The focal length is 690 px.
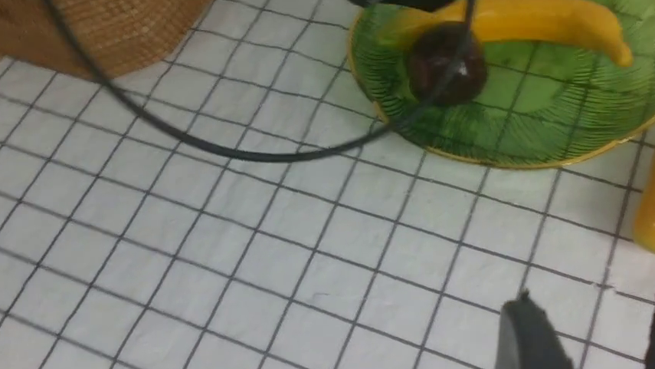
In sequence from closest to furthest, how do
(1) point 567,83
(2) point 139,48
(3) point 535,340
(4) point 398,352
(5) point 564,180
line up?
(3) point 535,340 < (4) point 398,352 < (5) point 564,180 < (1) point 567,83 < (2) point 139,48

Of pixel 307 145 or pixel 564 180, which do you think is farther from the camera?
pixel 307 145

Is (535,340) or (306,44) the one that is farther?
(306,44)

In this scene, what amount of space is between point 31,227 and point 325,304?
0.241 m

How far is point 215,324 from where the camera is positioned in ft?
1.583

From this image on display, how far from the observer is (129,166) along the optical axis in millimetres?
558

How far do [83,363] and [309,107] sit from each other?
0.839ft

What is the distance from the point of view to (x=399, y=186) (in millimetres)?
518

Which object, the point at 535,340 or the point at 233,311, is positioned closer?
the point at 535,340

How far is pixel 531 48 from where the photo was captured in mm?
567

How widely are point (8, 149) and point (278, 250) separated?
256 mm

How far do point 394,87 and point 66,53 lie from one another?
0.276m

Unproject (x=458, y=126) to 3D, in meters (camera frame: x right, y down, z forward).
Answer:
(0.101, -0.044, 0.536)

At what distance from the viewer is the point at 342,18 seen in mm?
608

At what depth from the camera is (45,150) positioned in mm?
577

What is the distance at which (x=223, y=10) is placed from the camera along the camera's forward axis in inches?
24.90

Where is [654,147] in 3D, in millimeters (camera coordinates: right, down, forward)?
(238, -27, 508)

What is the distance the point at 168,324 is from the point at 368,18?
0.940 ft

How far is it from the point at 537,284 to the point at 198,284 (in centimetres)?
23.5

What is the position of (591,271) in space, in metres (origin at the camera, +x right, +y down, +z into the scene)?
(0.177, 0.058, 0.467)

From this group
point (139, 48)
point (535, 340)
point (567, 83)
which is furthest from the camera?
point (139, 48)

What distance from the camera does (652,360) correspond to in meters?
0.108

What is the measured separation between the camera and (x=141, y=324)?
489 millimetres
